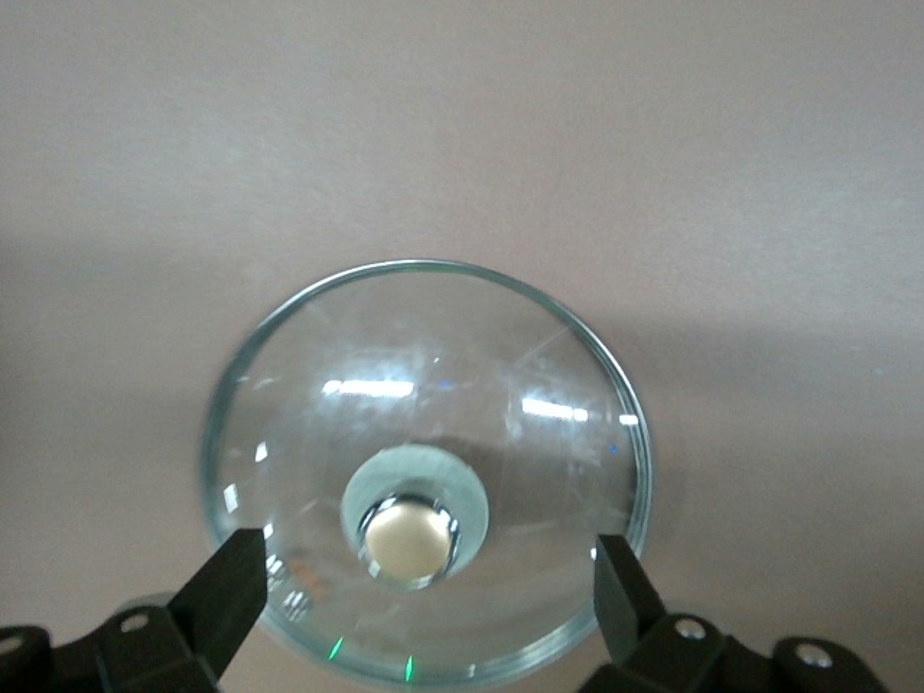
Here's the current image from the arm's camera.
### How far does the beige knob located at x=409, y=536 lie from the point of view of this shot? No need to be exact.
0.25 meters.

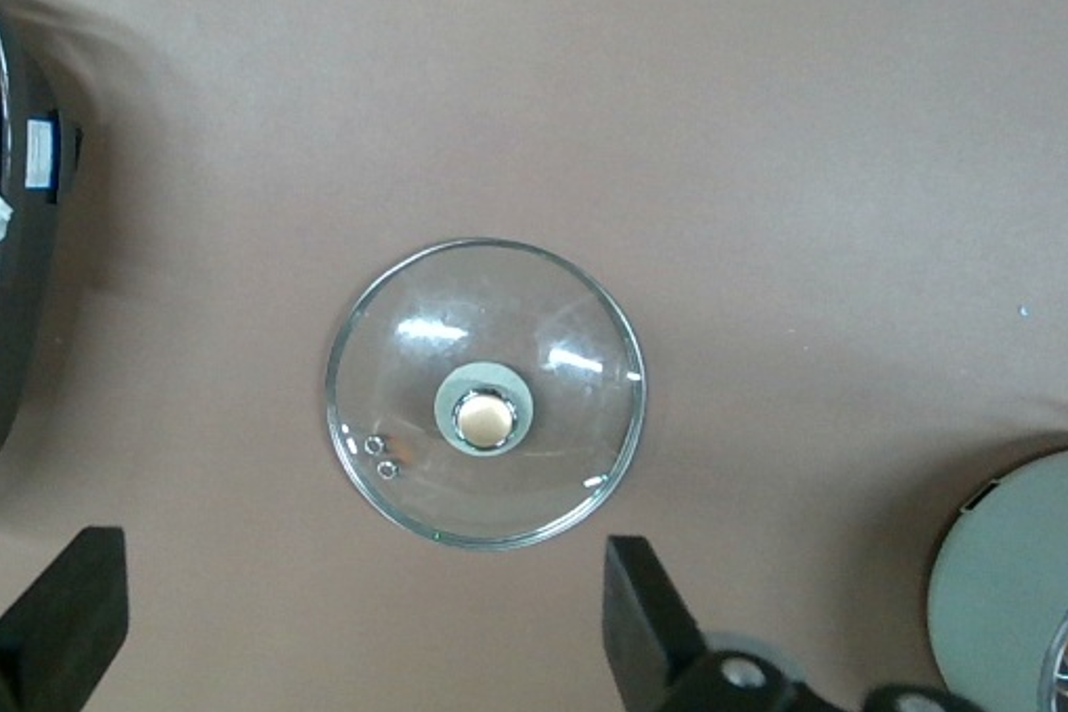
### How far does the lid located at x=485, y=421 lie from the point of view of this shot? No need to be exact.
0.56 meters.

